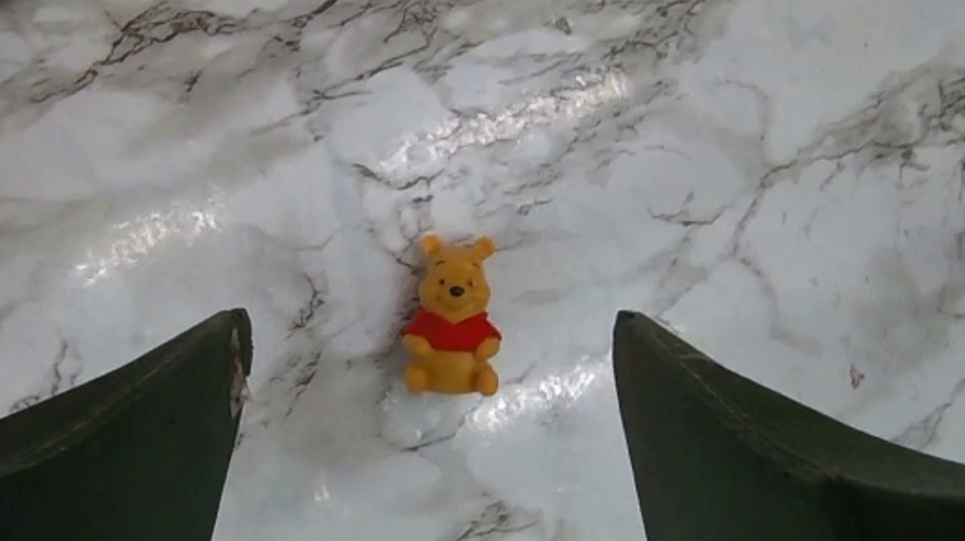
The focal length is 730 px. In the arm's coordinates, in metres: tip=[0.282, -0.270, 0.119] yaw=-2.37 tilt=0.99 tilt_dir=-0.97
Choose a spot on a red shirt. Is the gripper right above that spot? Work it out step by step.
Red shirt: pixel (452, 318)
Where the gripper would land: (367, 320)
Gap right in the image ~ 0.024 m
Gap up in the image ~ 0.000 m
Image right, in the arm's axes = (cos(yaw), sin(yaw)) = (cos(-2.37), sin(-2.37)) = (-0.717, -0.697)
Image up, in the arm's axes = (-sin(yaw), cos(yaw)) = (0.697, -0.717)
Move = gap right * image right + gap up * image up = 0.024 * (-0.717, -0.697) + 0.000 * (0.697, -0.717) = (-0.017, -0.017) m
Goal = tip + move = (0.282, -0.270) + (-0.017, -0.017) = (0.265, -0.287) m
Distance to move = sqrt((-0.017)**2 + (-0.017)**2) = 0.024 m
Lined up (within 0.02 m)? 0.024 >= 0.02, so no
